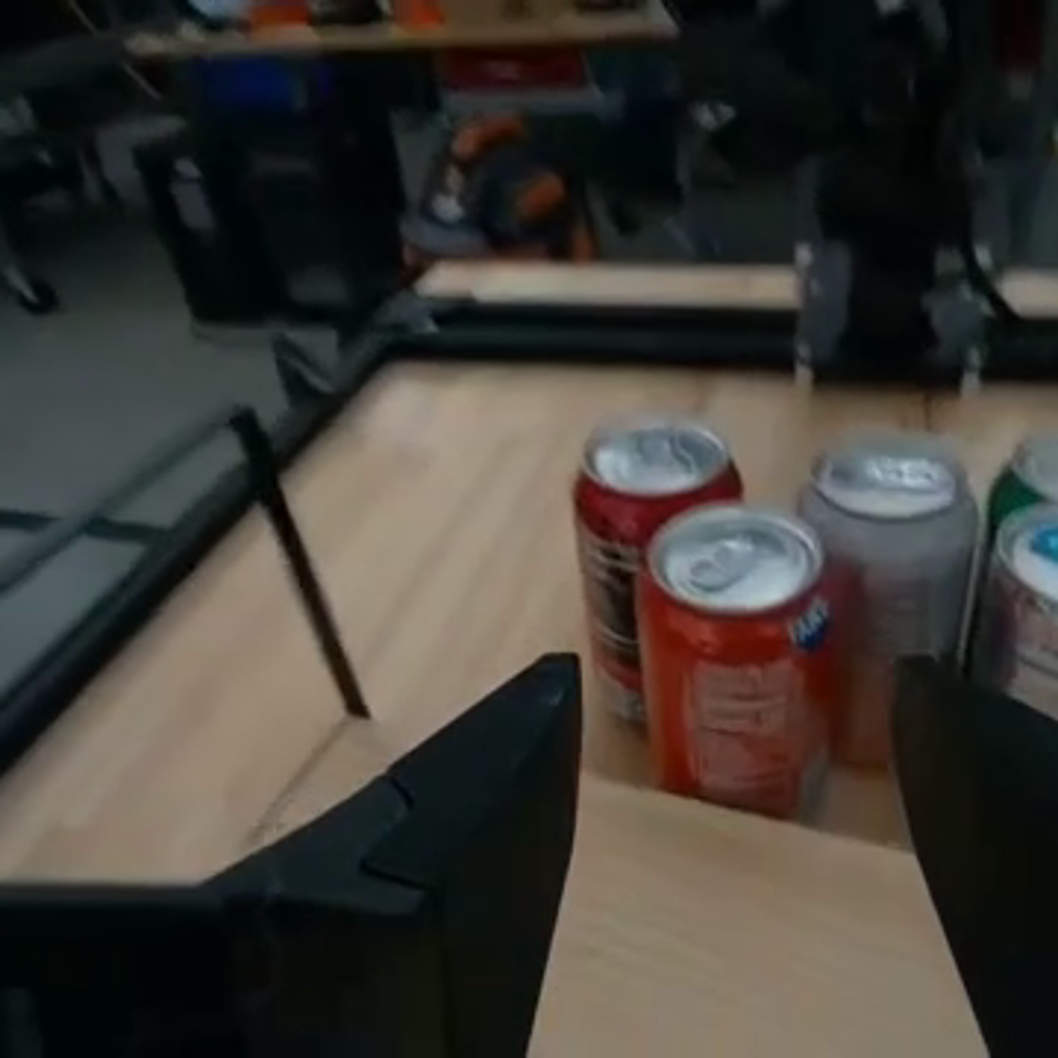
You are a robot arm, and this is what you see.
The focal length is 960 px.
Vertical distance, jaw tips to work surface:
228 mm
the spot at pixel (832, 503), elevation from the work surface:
118 mm
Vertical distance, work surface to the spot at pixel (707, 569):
122 mm
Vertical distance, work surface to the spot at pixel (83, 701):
0 mm
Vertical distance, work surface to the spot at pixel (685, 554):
123 mm
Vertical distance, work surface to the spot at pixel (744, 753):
66 mm
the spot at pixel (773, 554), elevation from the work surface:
122 mm
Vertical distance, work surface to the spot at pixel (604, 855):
41 mm
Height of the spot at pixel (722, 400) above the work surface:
0 mm
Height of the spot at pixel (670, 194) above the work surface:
172 mm
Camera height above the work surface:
309 mm
